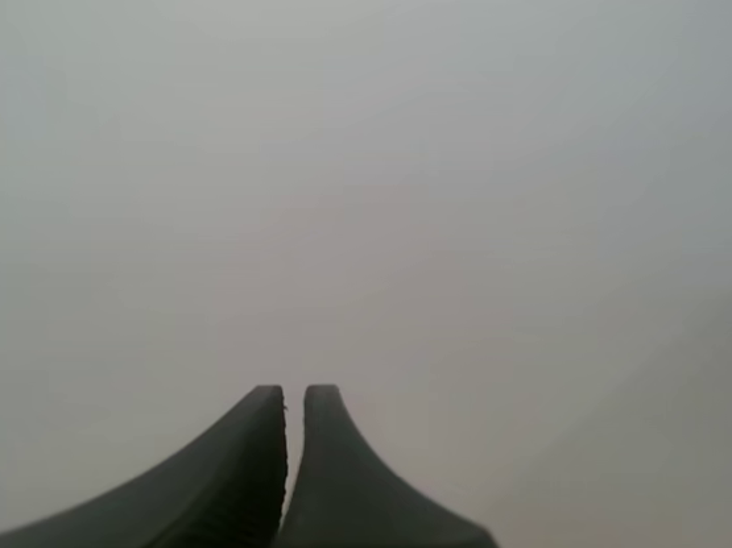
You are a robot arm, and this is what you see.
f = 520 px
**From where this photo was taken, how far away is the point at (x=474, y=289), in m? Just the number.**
0.331

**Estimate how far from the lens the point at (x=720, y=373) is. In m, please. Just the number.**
0.370

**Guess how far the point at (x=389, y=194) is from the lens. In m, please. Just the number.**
0.306

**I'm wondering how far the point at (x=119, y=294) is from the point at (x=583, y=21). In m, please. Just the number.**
0.313

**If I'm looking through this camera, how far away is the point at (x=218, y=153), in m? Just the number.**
0.293

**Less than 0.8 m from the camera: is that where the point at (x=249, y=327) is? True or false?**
True.

